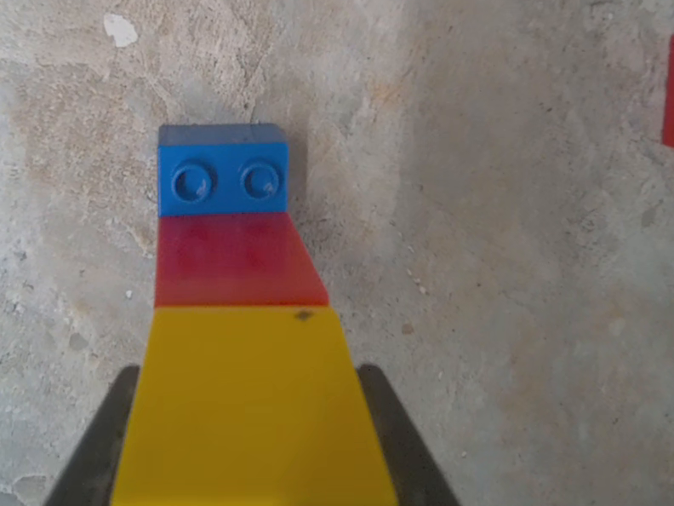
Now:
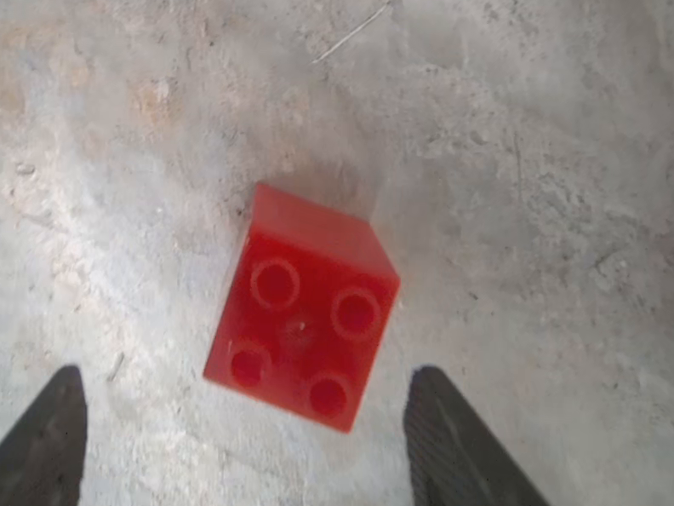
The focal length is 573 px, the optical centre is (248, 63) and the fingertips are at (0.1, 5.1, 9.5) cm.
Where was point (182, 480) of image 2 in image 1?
out of view
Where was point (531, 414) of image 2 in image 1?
[479, 96]
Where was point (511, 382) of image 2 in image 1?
[479, 61]
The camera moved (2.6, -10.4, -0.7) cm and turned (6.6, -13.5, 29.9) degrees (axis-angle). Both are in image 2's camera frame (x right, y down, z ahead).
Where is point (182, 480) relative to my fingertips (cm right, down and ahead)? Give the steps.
Same point in image 1: out of view, so can't triangulate
Estimated depth ≈ 15.7 cm
Right of the camera ≈ -1.8 cm
Down from the camera ≈ 10.6 cm
From the fingertips = (right, down, depth) - fingertips = (-1.8, 10.6, 15.7) - (0.1, 5.1, 9.5) = (-1.9, 5.5, 6.2) cm
Would the fingertips close on that exact spot? no
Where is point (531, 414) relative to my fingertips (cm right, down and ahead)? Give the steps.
Same point in image 1: (479, 96)
Lens distortion: small
Without the rotation = (479, 96) rotated by (-6.6, 13.5, -29.9) degrees = (651, -6)
Shift in y = -6 - 414 = -420 px
Pixels from centre = -6 - 63 = -69 px
Depth = (focal length · move down - pixels from centre · move ahead) / shift = (573 · (-10.4) - (-69) · (-0.7)) / (-420) = (-5959.2 - 48.3) / (-420) = -6007.5 / (-420) = 14.3 cm
Right of the camera ≈ 7.1 cm
Down from the camera ≈ 8.2 cm
From the fingertips = (right, down, depth) - fingertips = (7.1, 8.2, 14.3) - (0.1, 5.1, 9.5) = (7.0, 3.1, 4.8) cm
Would the fingertips close on that exact spot? no
